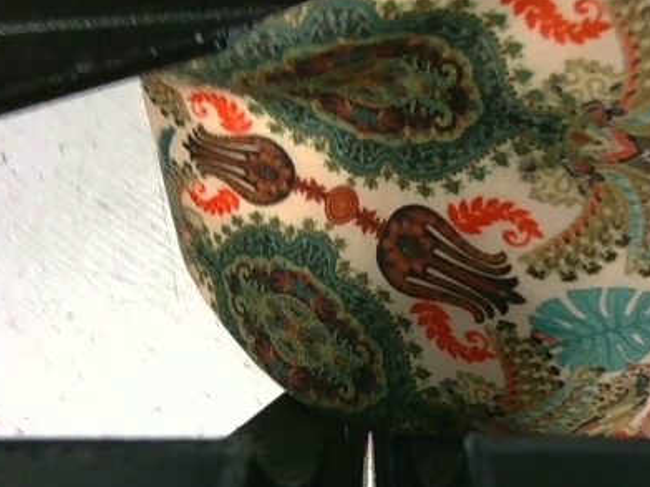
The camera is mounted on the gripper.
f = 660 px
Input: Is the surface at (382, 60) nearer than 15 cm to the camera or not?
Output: Yes.
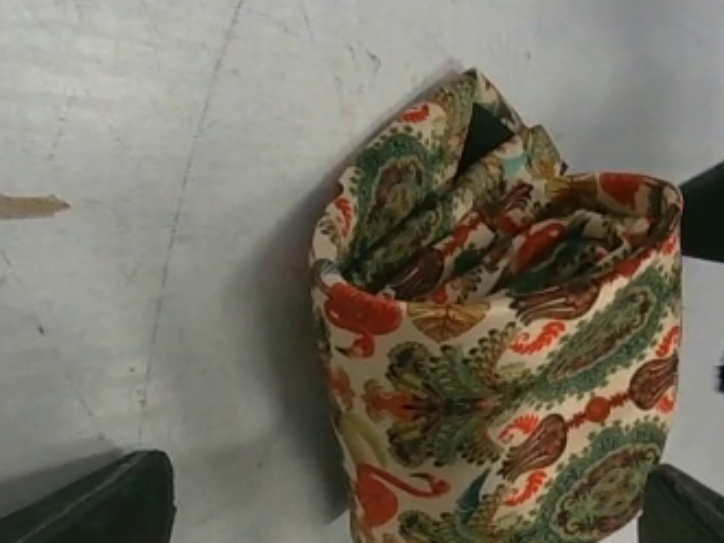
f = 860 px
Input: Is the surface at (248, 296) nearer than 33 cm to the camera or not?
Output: Yes.
